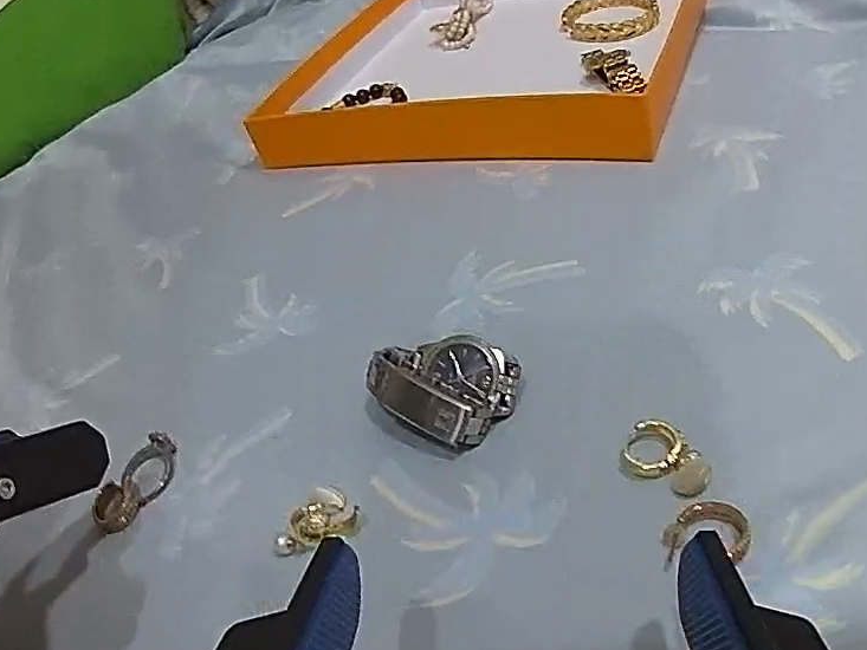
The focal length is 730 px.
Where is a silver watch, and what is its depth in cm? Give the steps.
Position in the image: (448, 388)
Edge pixels: (377, 351), (510, 418)
Span in the image = sqrt((510 - 377)^2 + (418 - 351)^2) = 149 px
Actual span: about 4.2 cm
Distance from the camera = focal length * actual span / span in the image = 730 * 4.2 / 149 = 20.6 cm
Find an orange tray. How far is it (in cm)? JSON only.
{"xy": [453, 136], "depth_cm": 30.1}
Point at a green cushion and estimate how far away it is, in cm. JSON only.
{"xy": [12, 57], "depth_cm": 48.3}
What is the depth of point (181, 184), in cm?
36.6
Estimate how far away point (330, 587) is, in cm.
10.3
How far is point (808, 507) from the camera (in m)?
0.156
